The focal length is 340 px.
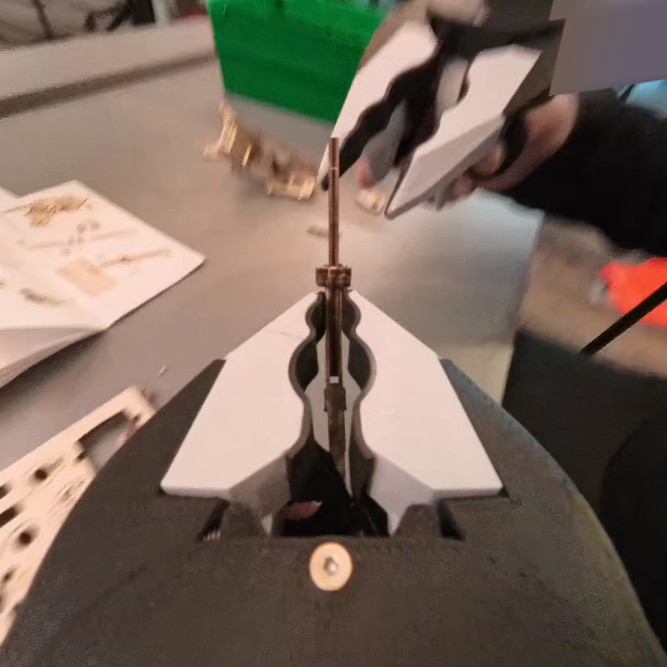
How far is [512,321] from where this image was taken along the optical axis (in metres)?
0.294

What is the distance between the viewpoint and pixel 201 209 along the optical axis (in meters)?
0.324

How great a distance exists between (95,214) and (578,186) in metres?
0.398

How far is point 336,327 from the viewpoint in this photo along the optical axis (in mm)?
136

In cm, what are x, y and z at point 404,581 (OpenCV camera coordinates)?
(1.0, 3.4, 4.8)

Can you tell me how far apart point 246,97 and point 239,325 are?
1.376 ft

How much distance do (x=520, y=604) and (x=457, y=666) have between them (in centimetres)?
1.2

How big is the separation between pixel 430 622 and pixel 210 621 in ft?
0.093

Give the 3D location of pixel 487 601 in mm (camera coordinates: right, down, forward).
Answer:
(21, 36, 46)

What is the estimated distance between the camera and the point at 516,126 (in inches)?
7.03

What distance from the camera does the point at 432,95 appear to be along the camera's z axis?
197 millimetres

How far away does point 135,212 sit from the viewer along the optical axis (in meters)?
0.308

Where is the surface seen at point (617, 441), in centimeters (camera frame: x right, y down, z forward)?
(19.6, 7.3, 23.8)

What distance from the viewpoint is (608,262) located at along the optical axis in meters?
1.635

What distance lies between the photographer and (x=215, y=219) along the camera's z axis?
31.7 cm

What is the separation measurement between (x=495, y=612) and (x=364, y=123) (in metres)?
0.179

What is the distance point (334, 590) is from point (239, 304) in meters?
0.232

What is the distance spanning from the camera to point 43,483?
6.52 inches
